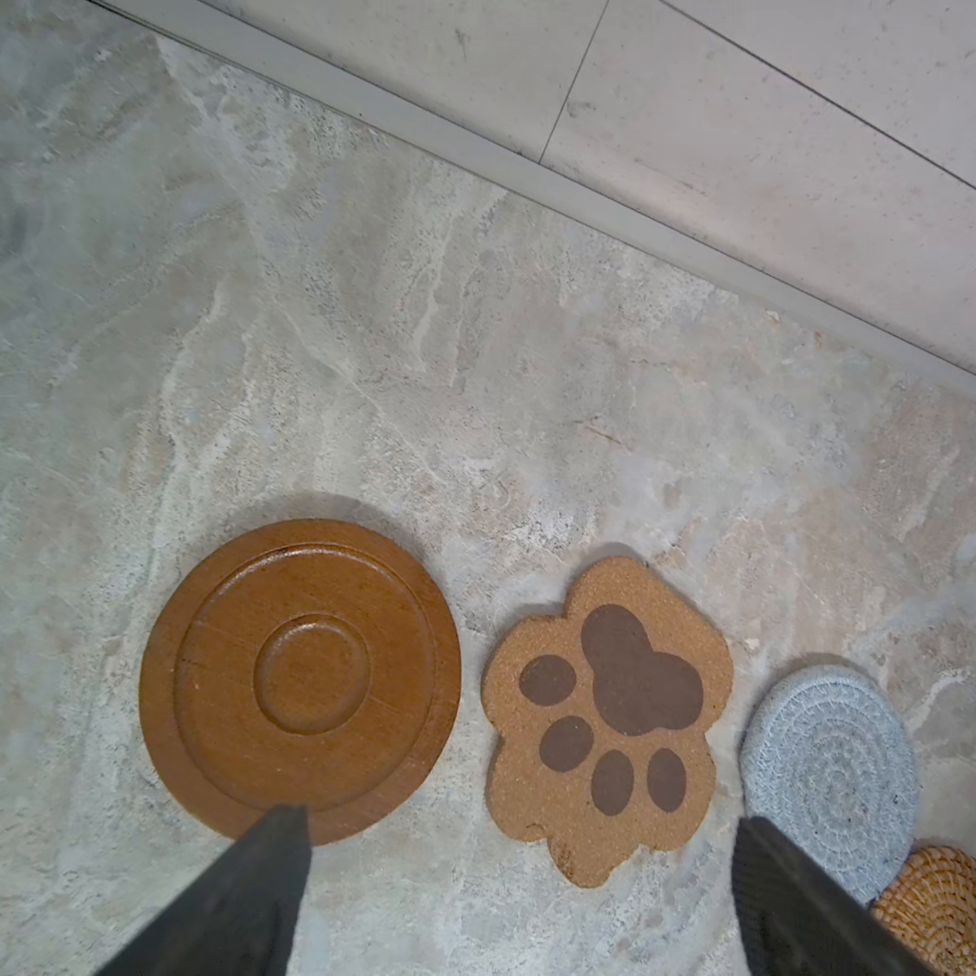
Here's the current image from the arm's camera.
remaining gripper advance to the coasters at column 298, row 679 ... 3.6 in
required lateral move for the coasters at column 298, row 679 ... left
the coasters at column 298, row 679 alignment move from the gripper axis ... 3.3 in to the left / 2.2 in down
